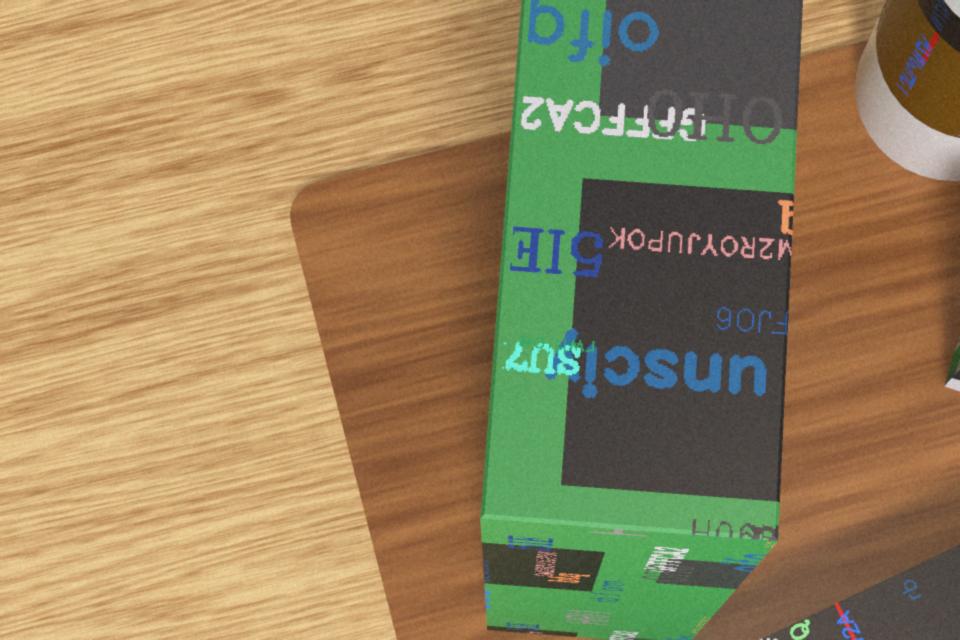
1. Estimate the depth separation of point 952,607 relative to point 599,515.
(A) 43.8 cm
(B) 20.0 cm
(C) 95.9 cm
B
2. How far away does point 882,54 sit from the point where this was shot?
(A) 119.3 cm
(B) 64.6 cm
B
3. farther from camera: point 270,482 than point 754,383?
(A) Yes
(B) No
A
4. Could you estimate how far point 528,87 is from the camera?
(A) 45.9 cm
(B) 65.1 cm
A
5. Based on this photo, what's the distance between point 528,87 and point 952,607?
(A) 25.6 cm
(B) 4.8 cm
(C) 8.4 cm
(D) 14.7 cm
A
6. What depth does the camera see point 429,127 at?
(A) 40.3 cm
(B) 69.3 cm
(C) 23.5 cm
B
